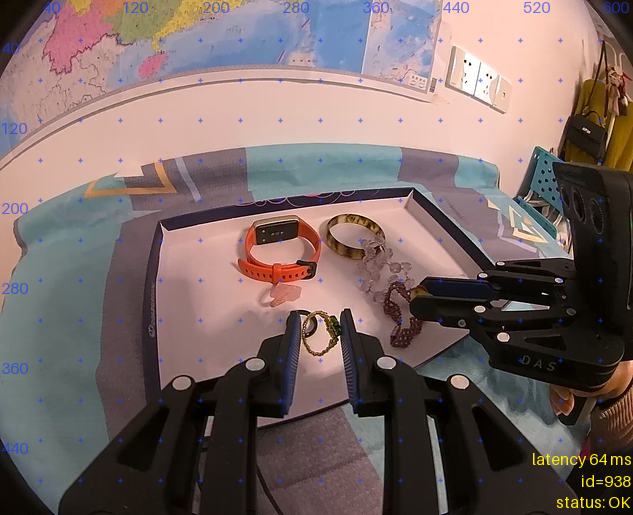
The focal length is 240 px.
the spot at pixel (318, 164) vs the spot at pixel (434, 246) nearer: The spot at pixel (434, 246).
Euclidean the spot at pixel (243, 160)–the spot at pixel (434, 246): 0.26 m.
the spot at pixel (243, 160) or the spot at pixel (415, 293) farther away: The spot at pixel (243, 160).
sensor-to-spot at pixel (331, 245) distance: 0.23 m.
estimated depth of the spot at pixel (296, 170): 0.32 m.
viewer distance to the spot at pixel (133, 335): 0.14 m.
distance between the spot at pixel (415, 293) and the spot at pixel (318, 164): 0.24 m.
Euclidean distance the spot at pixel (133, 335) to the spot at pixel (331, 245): 0.19 m.
